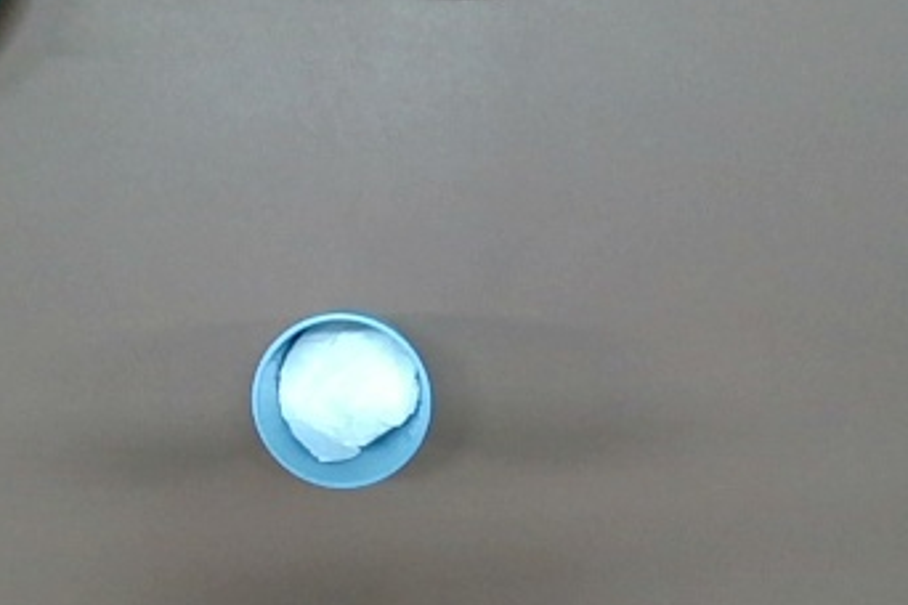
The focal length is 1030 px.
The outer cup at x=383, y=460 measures 3 inches across.
